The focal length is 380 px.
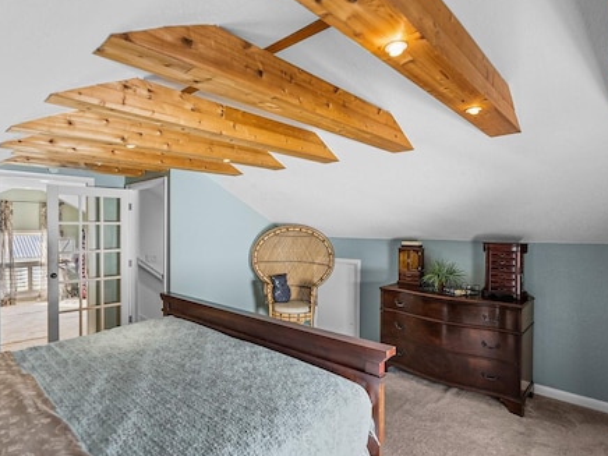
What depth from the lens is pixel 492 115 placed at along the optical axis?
198cm

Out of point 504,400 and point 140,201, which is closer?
point 504,400

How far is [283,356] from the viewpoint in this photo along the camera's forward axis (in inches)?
83.1

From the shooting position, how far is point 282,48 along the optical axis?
5.92 feet

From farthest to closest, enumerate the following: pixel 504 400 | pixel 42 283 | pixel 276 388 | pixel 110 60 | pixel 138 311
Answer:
pixel 42 283, pixel 138 311, pixel 504 400, pixel 276 388, pixel 110 60

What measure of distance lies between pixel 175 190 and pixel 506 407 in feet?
11.8

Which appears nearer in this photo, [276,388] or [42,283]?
[276,388]

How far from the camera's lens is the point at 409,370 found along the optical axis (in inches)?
142

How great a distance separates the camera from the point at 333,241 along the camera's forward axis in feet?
15.5

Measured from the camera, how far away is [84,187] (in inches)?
150

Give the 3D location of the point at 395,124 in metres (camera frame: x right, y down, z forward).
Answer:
(0.58, -0.67, 2.56)

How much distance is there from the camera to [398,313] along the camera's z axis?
3.68 metres

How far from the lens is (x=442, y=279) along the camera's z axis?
3663mm

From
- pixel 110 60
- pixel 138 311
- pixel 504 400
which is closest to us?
pixel 110 60

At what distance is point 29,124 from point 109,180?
2346 millimetres

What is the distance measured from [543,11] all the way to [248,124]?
162 cm

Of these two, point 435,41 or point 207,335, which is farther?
point 207,335

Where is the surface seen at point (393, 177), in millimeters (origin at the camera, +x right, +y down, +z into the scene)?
(705, -402, 3162)

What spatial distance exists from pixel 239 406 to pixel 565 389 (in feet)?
10.2

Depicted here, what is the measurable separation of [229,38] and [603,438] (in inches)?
136

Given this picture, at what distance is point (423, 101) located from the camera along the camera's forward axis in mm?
2247

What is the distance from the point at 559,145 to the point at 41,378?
3.08 m

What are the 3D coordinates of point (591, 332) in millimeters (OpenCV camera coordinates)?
(2275, 841, 3265)
